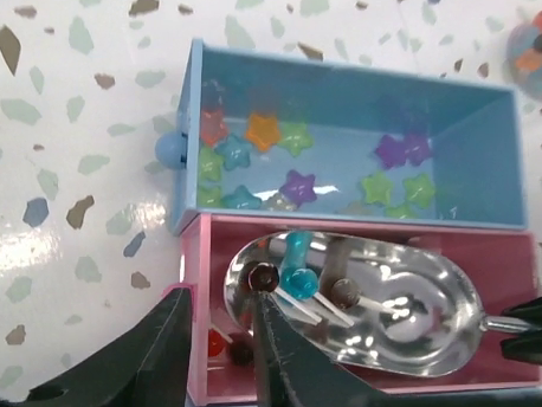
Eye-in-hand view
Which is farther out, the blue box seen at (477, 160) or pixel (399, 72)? The blue box seen at (477, 160)
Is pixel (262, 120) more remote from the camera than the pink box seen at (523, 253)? Yes
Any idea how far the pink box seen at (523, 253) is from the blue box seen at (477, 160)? About 6.1 cm
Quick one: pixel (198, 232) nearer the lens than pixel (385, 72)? Yes
